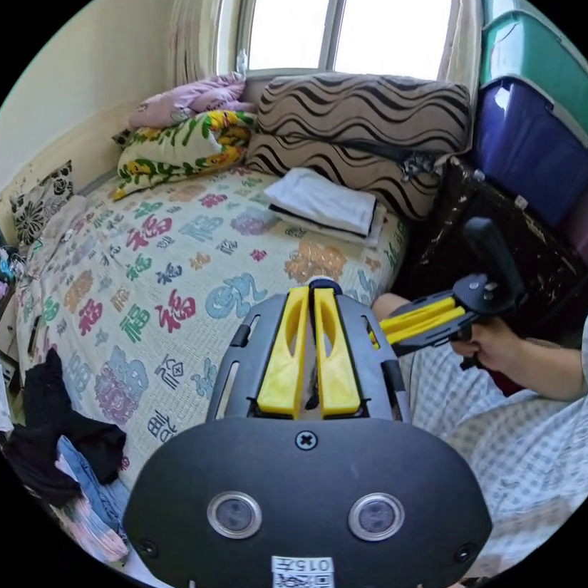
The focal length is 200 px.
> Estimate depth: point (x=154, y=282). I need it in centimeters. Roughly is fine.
about 59 cm
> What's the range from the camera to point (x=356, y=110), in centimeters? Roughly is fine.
about 65 cm
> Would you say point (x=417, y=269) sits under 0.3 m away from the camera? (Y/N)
N
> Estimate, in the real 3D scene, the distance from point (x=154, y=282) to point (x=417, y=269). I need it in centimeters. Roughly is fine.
about 97 cm
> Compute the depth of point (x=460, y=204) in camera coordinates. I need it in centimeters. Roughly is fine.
about 44 cm
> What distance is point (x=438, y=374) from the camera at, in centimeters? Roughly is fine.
about 35 cm
